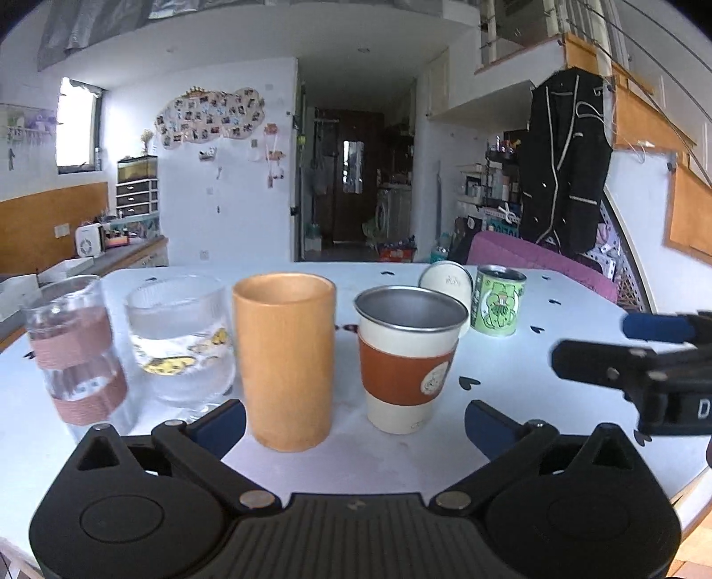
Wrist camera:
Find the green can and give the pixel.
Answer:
[497, 305]
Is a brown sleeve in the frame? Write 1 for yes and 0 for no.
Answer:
1
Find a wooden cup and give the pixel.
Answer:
[285, 361]
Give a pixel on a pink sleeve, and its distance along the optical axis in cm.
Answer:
[74, 348], 16.6cm
